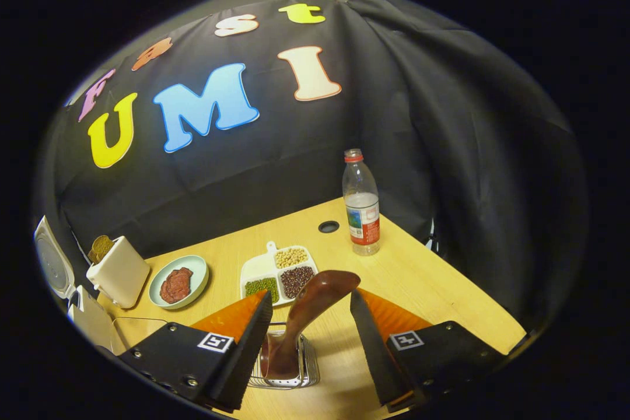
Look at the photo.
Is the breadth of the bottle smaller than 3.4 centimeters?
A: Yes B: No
B
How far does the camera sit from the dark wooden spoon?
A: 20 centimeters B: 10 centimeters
B
